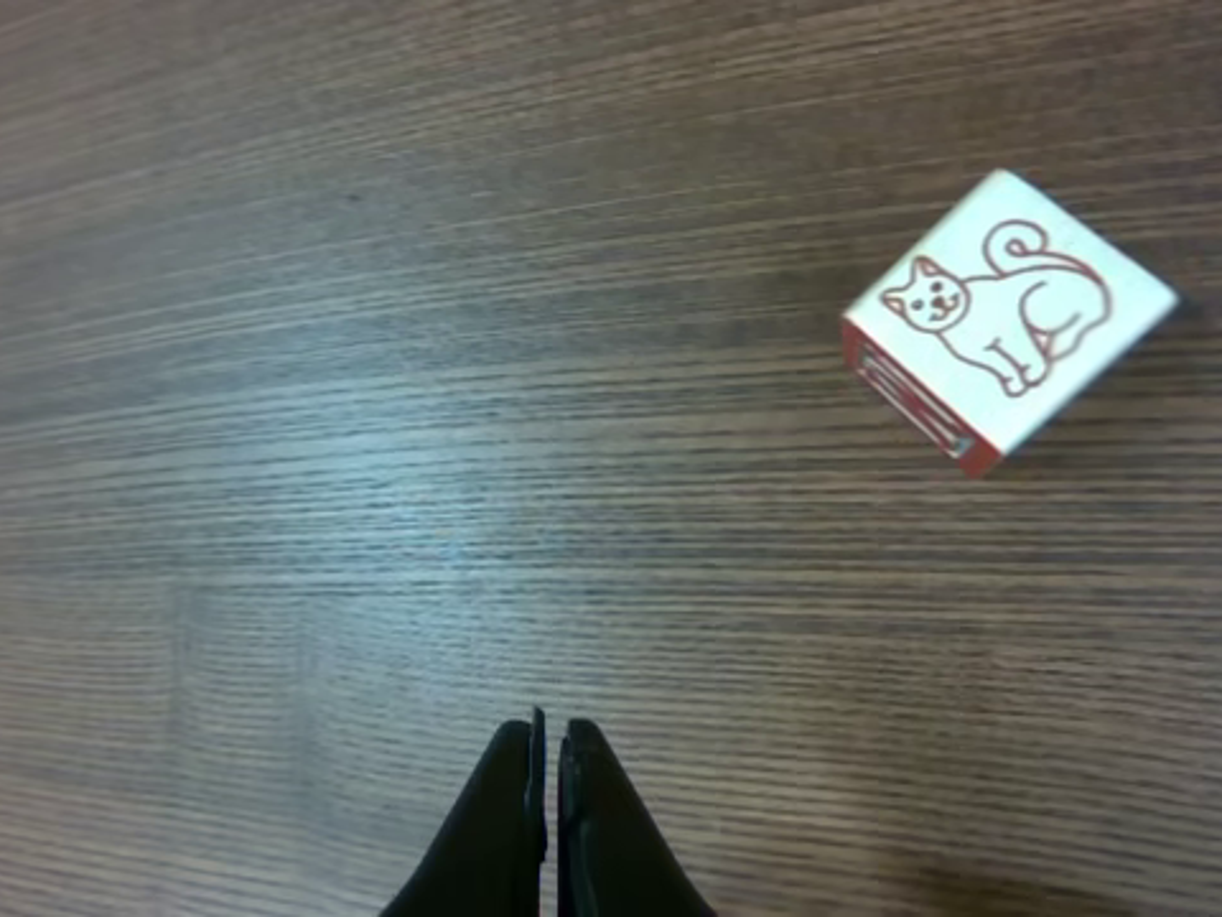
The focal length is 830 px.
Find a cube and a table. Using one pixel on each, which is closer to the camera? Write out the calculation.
Cube: at (1009, 317), depth ≈ 11.5 cm
Table: at (128, 306), depth ≈ 21.9 cm
Compare the depths: 11.5 < 21.9
Answer: cube
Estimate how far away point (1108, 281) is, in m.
0.11
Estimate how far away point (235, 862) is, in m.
0.18
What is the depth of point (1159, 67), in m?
0.14
